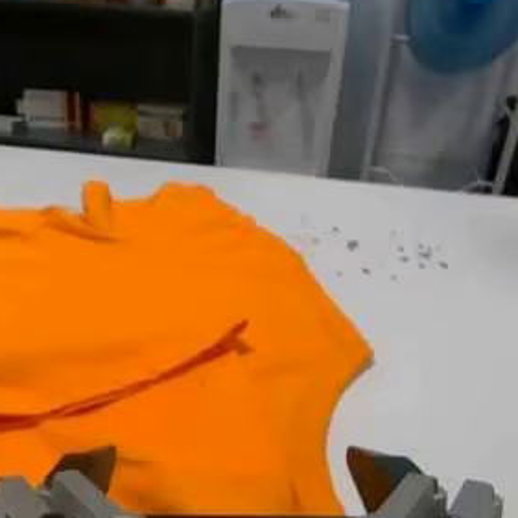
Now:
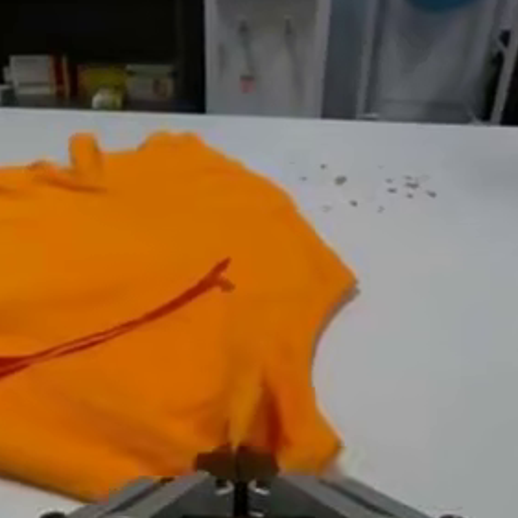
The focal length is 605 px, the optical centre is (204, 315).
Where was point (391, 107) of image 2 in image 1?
[398, 162]
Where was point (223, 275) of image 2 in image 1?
[241, 338]
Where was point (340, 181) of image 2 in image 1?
[352, 246]
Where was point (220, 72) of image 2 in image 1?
[230, 119]
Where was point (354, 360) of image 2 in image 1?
[366, 443]
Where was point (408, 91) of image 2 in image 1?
[415, 147]
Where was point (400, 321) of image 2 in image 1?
[414, 402]
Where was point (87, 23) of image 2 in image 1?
[103, 62]
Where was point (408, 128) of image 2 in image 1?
[420, 193]
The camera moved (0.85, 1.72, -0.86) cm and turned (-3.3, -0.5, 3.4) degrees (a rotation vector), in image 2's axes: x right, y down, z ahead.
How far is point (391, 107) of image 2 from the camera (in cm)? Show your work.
Match in image 1: (398, 162)
Lens distortion: small
Corrected for the turn = (398, 162) rotated by (3.3, 0.5, -3.4) degrees = (397, 112)
Shift in x = 397 - 391 = 6 px, too small to triangulate
Depth by eye ~ 182.2 cm
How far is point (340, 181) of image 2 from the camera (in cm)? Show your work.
Match in image 1: (352, 246)
Lens distortion: small
Corrected for the turn = (352, 246) rotated by (3.3, 0.5, -3.4) degrees = (353, 201)
Shift in y = 201 - 181 = 20 px
Pixels from centre = 201 - 315 = -114 px
Depth = (focal length * move down - pixels from centre * move ahead) / shift = (605 * 1.72 - (-114) * (-0.86)) / 20 = (1040.6 - 98.04) / 20 = 942.56 / 20 = 47.1 cm
